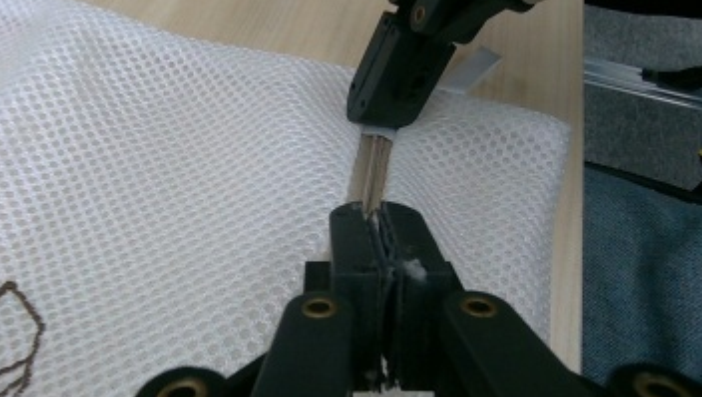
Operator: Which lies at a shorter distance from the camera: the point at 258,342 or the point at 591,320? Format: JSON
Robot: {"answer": "point at 258,342"}
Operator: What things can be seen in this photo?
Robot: A white mesh cloth on a light wooden table, two black robot grippers, a zipper-like strip between them, and some blue fabric beside the table.
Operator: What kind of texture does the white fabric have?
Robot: Mesh with small holes
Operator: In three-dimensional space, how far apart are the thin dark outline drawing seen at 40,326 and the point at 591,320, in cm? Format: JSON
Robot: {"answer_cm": 22.8}
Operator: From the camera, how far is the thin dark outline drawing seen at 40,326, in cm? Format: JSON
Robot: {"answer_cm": 12.5}
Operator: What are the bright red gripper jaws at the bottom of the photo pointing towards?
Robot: The gripper jaws are black, not red, and they point towards another black gripper.
